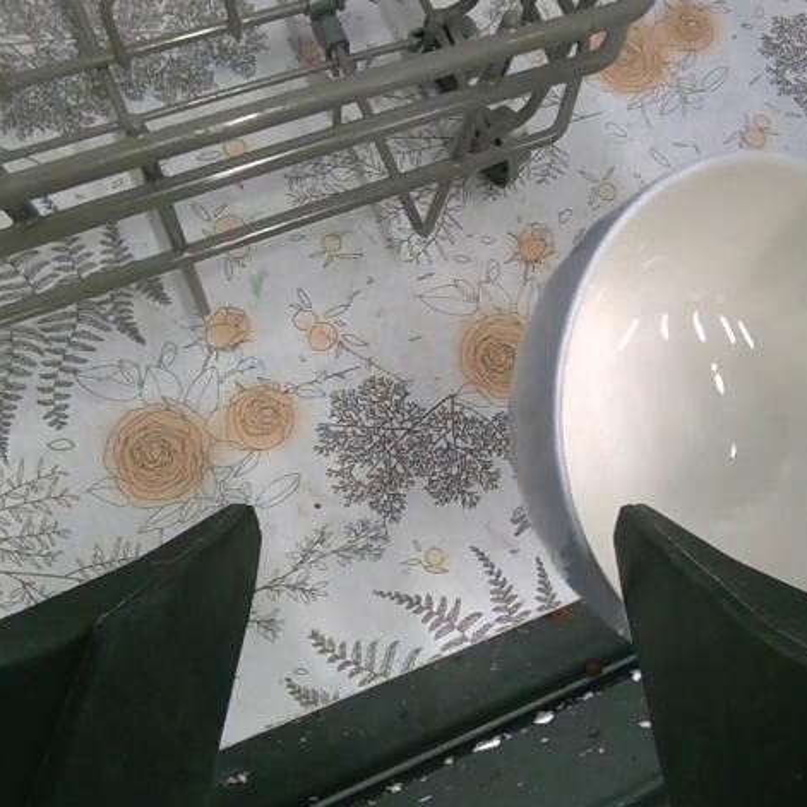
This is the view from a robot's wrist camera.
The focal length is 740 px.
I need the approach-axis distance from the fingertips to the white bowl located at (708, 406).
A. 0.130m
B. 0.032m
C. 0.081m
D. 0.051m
D
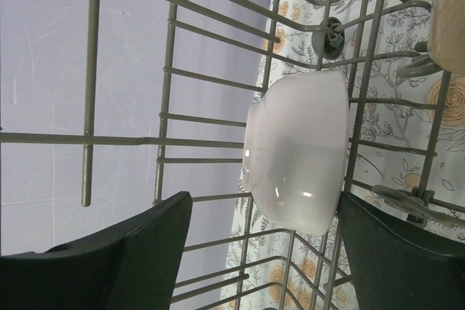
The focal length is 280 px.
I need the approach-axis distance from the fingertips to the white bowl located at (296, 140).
0.016m
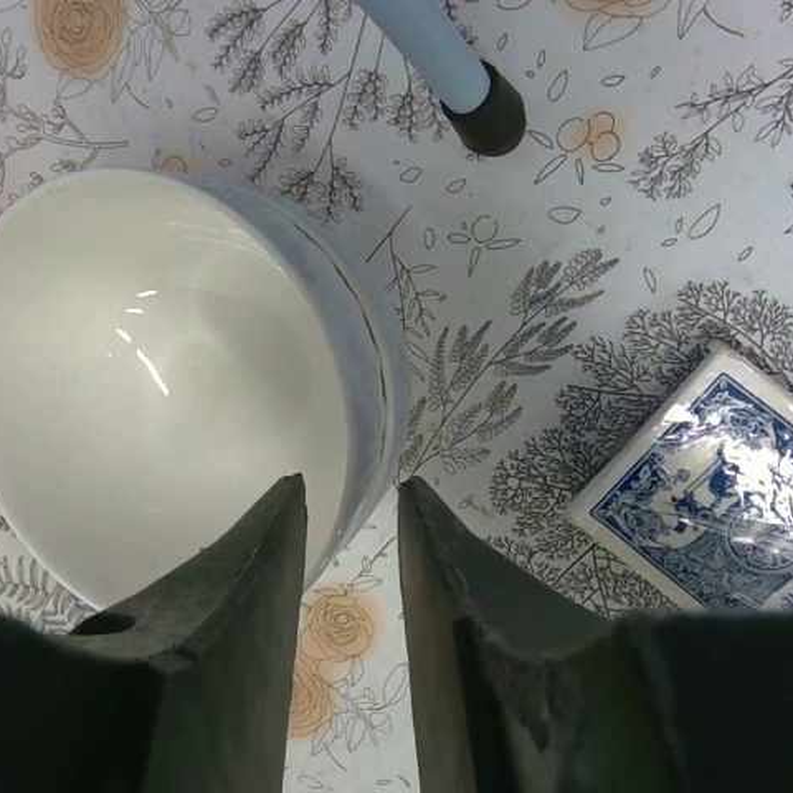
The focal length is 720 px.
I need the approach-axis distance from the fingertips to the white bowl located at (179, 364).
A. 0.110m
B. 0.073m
B
